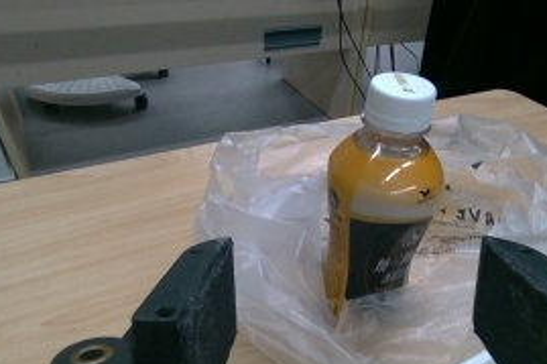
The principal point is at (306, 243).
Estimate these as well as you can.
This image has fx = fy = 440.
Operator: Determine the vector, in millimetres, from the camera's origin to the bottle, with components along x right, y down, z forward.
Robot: [35, -33, 197]
